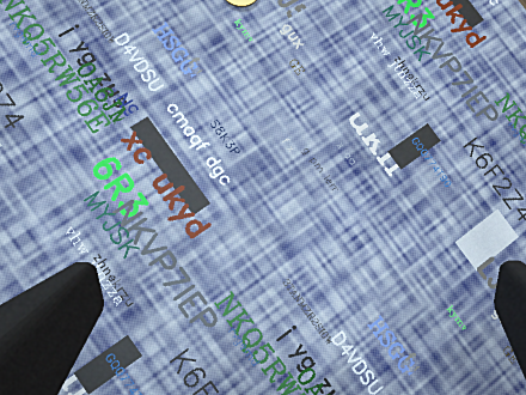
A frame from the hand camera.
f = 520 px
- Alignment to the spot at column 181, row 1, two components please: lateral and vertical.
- left: 78 mm, then up: 58 mm
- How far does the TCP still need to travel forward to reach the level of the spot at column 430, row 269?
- 146 mm
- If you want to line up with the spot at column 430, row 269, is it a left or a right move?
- right
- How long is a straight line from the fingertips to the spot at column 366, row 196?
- 175 mm
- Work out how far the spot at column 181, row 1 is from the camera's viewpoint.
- 309 mm
